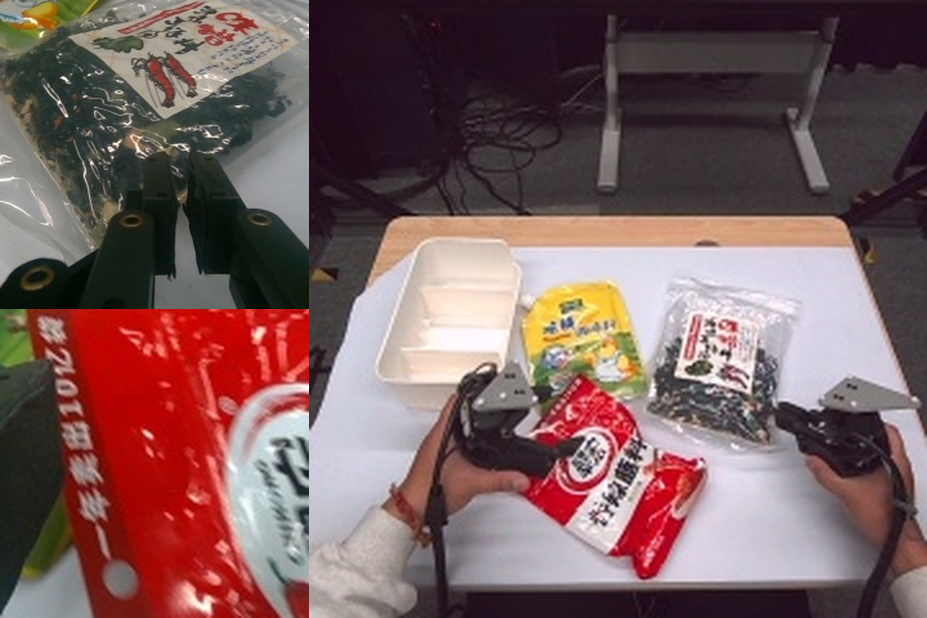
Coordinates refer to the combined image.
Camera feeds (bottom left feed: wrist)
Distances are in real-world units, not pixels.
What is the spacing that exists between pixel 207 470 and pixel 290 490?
0.03 meters

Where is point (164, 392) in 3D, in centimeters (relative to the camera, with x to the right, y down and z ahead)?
(0.3, -2.0, 15.6)

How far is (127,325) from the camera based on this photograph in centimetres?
15.8

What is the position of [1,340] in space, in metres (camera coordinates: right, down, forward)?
(-0.048, -0.039, 0.177)

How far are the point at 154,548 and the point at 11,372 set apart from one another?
64 millimetres

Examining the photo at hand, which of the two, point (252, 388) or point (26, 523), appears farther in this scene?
point (252, 388)

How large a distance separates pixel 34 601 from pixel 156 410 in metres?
0.06

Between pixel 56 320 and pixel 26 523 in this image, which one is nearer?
pixel 26 523

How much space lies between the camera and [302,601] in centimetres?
14.9

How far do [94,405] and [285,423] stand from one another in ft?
0.19

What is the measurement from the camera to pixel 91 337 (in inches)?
6.06

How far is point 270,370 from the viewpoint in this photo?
165 mm

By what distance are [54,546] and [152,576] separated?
35 mm

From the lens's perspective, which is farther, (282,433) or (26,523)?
(282,433)

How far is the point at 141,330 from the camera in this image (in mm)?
159

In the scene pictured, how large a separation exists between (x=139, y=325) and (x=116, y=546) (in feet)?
0.21

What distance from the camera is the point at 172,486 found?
0.15 m

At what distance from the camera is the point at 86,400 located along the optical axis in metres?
0.15

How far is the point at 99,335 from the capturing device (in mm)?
155

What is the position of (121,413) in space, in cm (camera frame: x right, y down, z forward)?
(-0.9, -1.4, 15.1)

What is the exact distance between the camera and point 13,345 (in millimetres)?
176
